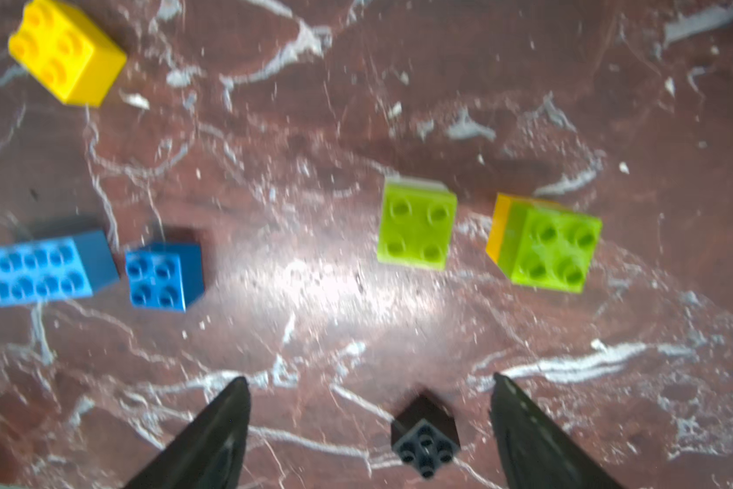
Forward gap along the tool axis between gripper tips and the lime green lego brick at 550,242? 4.7cm
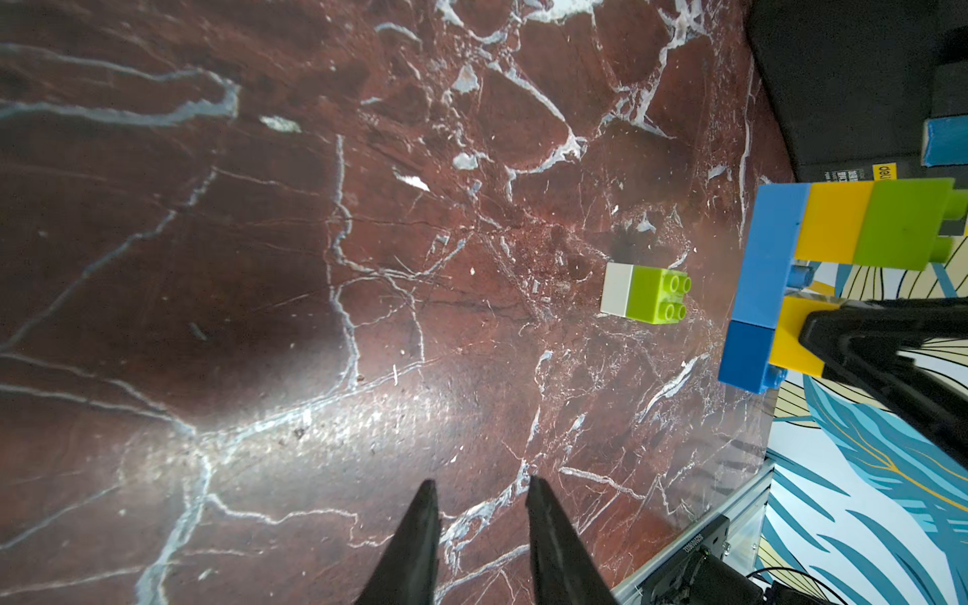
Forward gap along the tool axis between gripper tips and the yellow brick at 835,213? 9.1cm
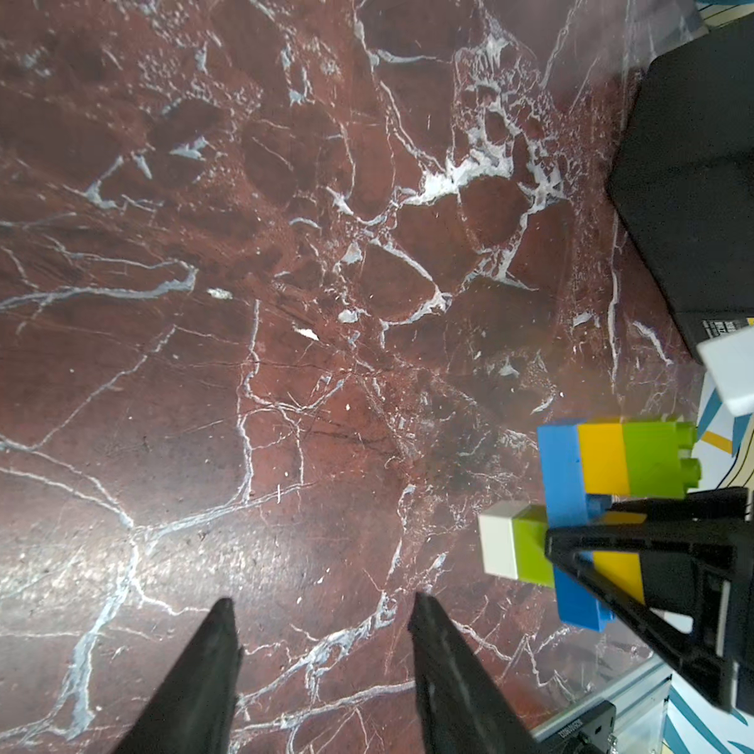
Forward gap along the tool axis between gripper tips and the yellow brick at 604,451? 11.6cm
